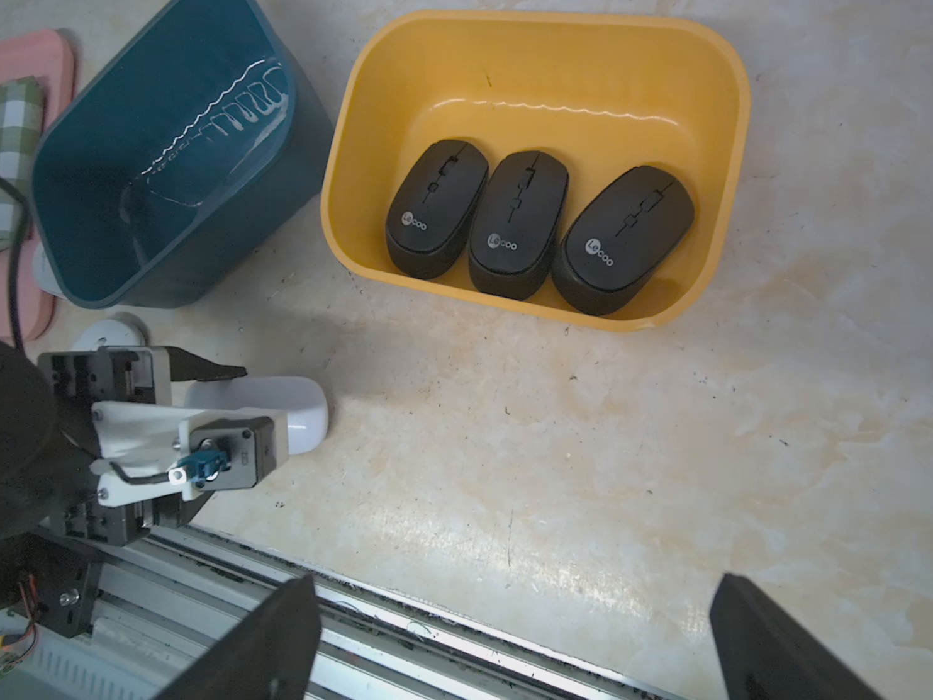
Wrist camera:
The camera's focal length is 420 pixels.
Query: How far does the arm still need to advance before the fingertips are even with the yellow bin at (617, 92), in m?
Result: 0.259 m more.
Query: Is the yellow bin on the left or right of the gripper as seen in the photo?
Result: Right, as far as I can tell.
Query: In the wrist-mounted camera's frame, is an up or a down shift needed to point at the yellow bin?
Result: I'd say up.
